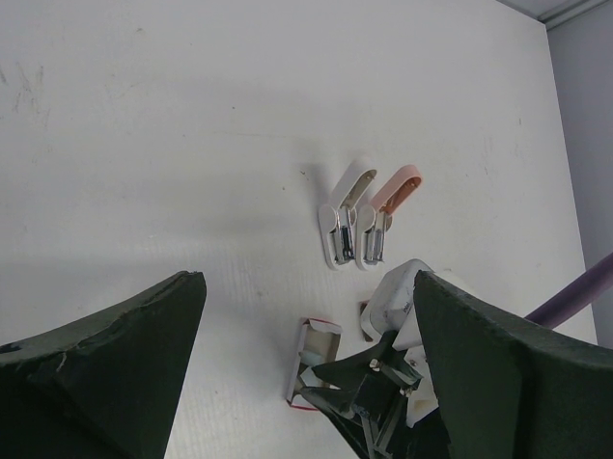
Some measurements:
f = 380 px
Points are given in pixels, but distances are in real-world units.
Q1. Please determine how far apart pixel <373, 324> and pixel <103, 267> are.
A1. 7.5 inches.

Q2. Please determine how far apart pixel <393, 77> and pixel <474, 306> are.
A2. 16.0 inches.

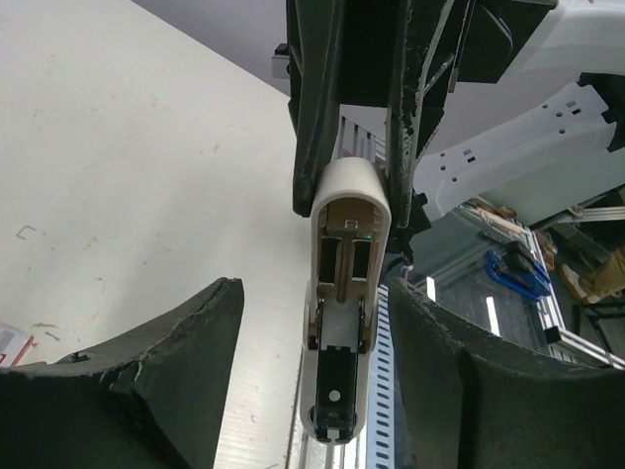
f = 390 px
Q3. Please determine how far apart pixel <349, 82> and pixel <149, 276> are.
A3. 11.6 inches.

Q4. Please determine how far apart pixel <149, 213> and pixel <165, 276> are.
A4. 2.9 inches.

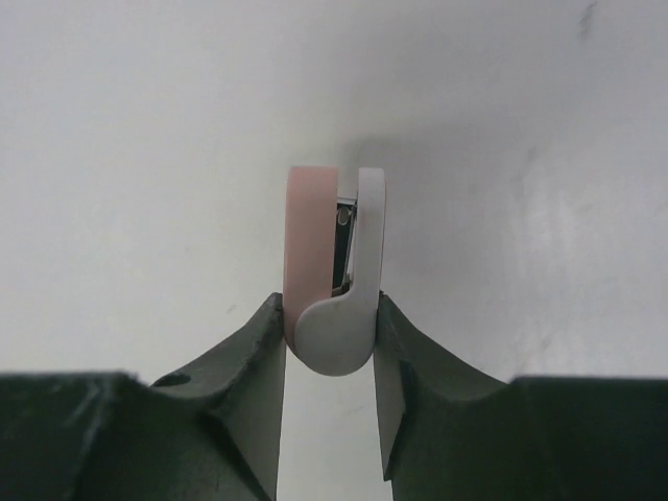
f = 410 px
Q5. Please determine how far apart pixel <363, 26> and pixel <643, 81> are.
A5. 4.1 inches.

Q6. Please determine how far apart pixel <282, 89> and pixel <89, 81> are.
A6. 4.4 inches.

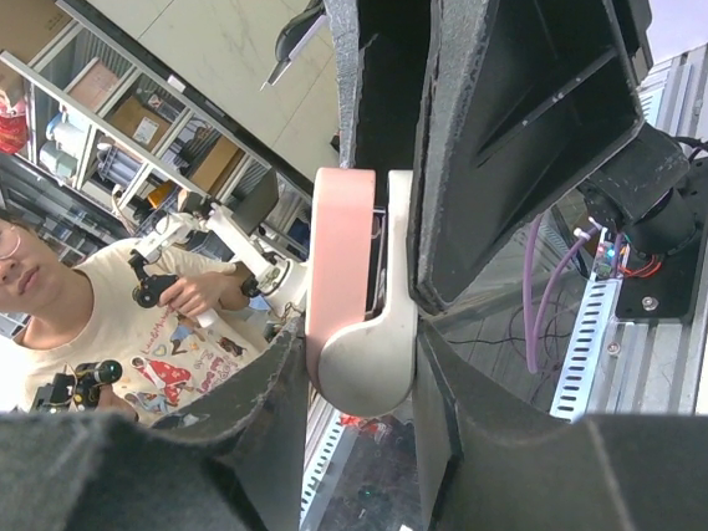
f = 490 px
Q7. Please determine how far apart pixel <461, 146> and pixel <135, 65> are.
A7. 95.9 inches.

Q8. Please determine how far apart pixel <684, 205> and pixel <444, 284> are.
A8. 17.8 inches.

